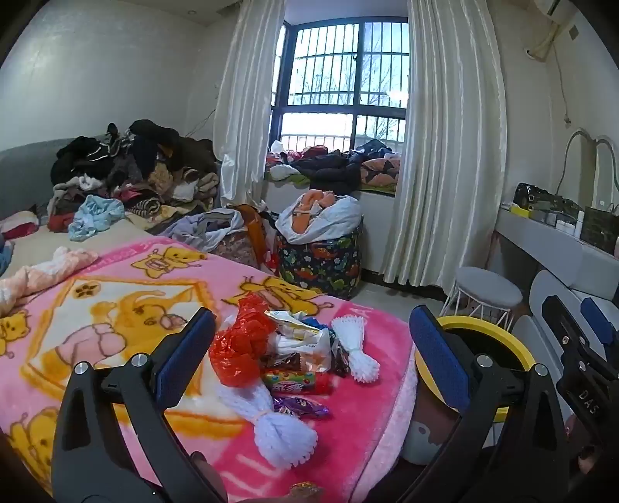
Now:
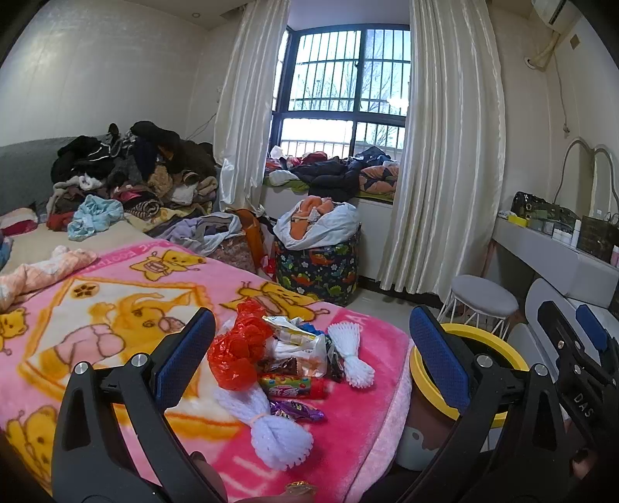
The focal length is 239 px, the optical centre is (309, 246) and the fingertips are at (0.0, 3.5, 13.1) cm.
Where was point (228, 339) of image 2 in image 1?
[229, 334]
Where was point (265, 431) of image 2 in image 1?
[269, 428]
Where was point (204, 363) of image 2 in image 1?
[206, 360]
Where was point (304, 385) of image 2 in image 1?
[308, 380]
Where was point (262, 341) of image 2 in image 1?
[265, 336]
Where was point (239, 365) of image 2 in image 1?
[241, 361]
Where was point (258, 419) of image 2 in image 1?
[261, 416]
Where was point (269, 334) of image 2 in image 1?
[272, 328]
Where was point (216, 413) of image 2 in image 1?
[219, 410]
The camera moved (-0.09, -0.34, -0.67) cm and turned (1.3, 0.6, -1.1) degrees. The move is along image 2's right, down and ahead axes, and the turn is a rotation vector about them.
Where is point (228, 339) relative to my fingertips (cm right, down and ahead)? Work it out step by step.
Same point in image 1: (229, 334)
Lens distortion: small
Corrected for the turn = (229, 334) rotated by (-1.3, -0.6, 1.1) degrees = (224, 339)
Shift in x = 224 - 228 = -4 px, too small to triangulate
Estimated depth ≈ 25.7 cm
Right of the camera ≈ -9.6 cm
Down from the camera ≈ 11.0 cm
Offset = (right, down, depth) - fingertips = (-9.6, 11.0, 25.7) - (0.0, 3.5, 13.1) = (-9.6, 7.5, 12.6) cm
Between the fingers? no
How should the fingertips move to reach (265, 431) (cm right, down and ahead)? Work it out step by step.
Same point in image 1: (269, 428)
Lens distortion: too large to triangulate
Estimated depth ≈ 17.6 cm
Right of the camera ≈ -4.2 cm
Down from the camera ≈ 17.8 cm
Offset = (right, down, depth) - fingertips = (-4.2, 17.8, 17.6) - (0.0, 3.5, 13.1) = (-4.2, 14.3, 4.5) cm
Between the fingers? no
